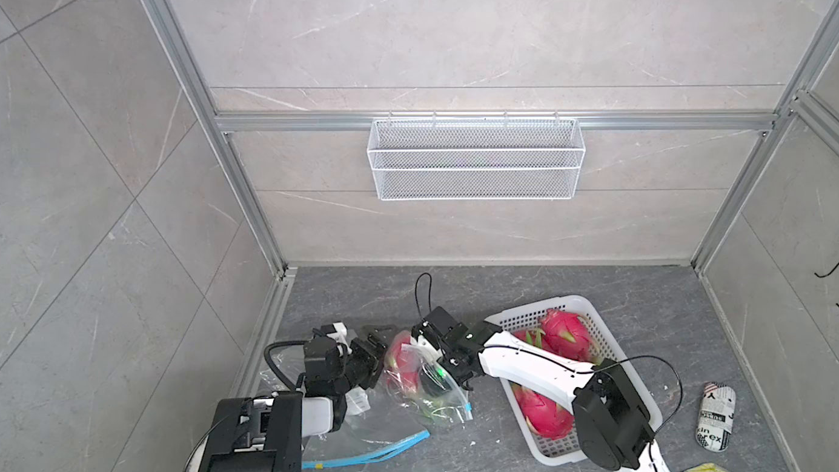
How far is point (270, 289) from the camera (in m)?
1.249
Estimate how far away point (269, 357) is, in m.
0.782
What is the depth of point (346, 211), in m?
1.133
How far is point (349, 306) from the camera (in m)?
1.143
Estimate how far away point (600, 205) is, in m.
1.110
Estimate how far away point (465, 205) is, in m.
1.118
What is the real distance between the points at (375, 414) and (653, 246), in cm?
86.6
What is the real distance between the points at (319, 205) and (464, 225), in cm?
37.4
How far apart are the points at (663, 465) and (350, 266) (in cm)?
92.1
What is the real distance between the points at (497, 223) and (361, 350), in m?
0.516
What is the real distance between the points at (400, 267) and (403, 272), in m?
0.018
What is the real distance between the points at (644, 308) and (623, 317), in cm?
7.2
